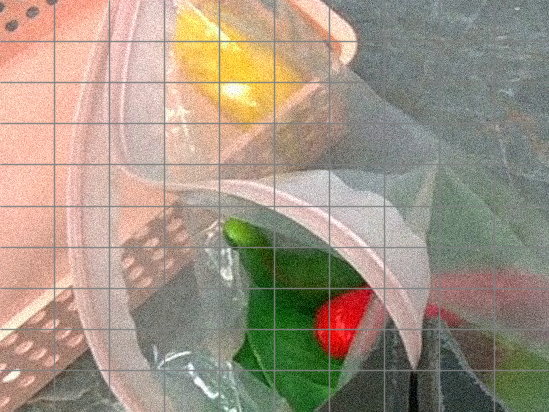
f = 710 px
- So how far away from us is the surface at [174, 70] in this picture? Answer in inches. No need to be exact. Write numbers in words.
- eight inches
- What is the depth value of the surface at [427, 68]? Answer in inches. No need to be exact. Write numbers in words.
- eighteen inches
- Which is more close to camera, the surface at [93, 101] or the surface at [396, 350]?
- the surface at [396, 350]
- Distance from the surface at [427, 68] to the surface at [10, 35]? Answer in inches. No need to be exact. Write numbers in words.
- ten inches
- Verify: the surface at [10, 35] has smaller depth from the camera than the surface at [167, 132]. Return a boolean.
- false
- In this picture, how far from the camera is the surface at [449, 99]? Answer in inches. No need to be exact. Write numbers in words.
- eighteen inches
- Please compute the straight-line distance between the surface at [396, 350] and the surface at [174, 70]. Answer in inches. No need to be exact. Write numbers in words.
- four inches
